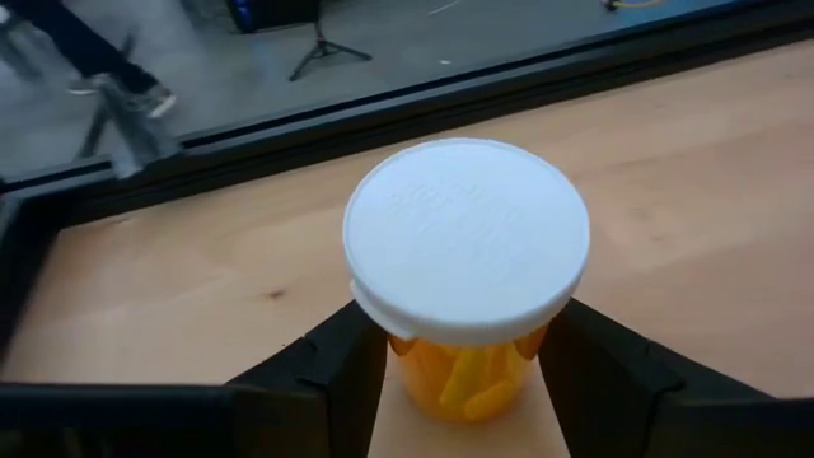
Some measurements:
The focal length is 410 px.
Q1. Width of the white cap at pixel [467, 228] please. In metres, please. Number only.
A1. 0.050

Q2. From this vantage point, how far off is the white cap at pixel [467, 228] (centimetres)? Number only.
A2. 8.6

